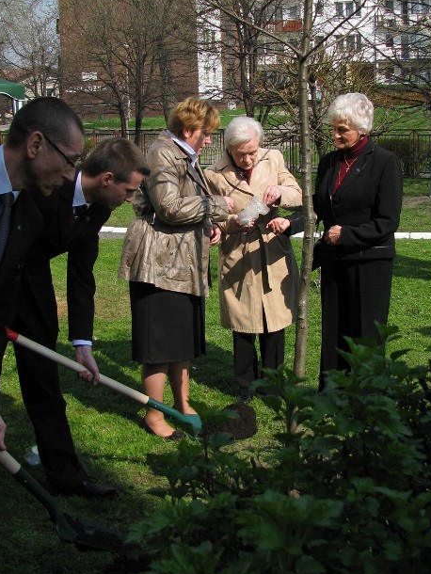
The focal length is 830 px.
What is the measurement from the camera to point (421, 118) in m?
30.2

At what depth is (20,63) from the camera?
29502 millimetres

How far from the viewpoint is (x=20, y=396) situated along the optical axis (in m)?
6.11

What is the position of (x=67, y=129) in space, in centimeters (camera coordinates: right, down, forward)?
(-51, -55, 287)

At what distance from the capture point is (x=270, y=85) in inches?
622

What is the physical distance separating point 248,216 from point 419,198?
13.3 meters

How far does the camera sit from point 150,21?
19.7 meters

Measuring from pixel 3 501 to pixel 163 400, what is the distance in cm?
166

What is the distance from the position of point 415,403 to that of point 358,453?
0.36m

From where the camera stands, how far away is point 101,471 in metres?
4.79

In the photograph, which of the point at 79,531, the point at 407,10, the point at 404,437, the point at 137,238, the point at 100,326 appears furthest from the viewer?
the point at 407,10

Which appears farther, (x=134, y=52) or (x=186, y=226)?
(x=134, y=52)

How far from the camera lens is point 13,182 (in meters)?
2.84

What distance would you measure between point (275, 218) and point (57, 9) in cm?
2133

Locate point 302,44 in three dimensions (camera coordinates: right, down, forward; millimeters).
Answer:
(361, -1006, 3406)

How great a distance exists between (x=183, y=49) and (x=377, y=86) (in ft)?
17.8

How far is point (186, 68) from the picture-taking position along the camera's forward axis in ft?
70.5

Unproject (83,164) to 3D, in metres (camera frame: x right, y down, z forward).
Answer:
(-0.63, -0.59, 3.96)

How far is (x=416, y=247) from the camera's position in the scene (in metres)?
12.1

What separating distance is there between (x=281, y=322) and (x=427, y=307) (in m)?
3.32

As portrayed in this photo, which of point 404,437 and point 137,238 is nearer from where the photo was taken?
point 404,437

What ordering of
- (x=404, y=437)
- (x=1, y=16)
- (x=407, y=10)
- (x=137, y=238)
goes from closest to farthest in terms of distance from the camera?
1. (x=404, y=437)
2. (x=137, y=238)
3. (x=407, y=10)
4. (x=1, y=16)
